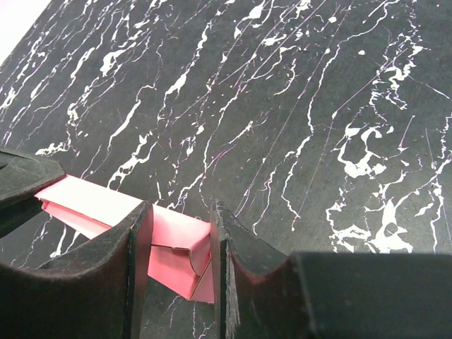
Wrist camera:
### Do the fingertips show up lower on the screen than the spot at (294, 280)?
No

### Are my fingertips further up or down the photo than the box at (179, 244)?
Up

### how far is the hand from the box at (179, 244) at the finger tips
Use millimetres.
Roughly 17 mm

